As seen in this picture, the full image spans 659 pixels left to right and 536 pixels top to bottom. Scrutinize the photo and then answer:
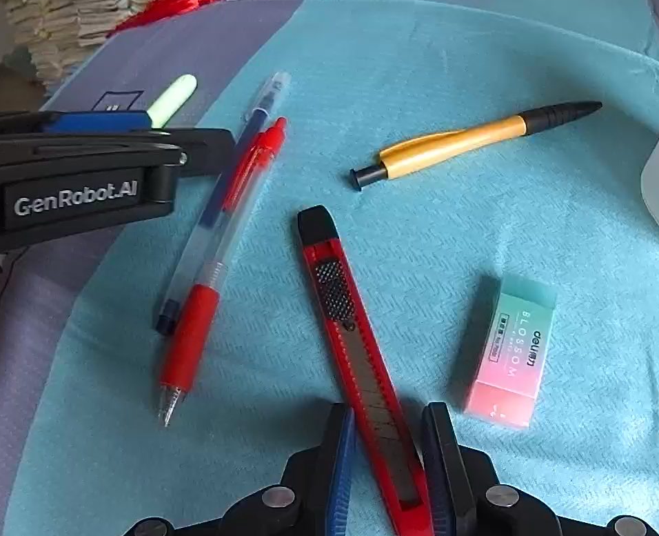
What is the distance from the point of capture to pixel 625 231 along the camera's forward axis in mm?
141

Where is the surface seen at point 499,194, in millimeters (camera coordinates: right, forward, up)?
(66, 158, 30)

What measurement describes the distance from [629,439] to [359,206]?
0.130 metres

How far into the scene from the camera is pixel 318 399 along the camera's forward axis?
130mm

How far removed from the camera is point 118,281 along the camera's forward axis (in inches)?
6.58

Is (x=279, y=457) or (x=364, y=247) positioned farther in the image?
(x=364, y=247)

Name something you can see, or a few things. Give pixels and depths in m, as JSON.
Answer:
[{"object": "pink-green eraser", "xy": [512, 356], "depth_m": 0.115}, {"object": "red pen", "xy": [212, 276], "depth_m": 0.153}, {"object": "red utility knife", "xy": [350, 318], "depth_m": 0.138}, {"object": "orange pen", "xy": [460, 139], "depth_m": 0.165}]

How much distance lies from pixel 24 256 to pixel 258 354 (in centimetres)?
15.5

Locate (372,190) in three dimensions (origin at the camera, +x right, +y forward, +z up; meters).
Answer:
(0.017, 0.168, 0.031)

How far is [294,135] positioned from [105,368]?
12.9cm

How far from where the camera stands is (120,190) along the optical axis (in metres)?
0.095

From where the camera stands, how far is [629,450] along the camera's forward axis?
101 mm

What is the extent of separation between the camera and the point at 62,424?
14.1 centimetres

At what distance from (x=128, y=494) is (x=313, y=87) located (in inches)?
7.90

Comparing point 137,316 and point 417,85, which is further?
point 417,85

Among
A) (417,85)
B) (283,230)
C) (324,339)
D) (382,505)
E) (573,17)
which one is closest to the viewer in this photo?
(382,505)

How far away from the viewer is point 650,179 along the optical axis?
140 mm

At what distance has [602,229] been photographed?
14.3 cm
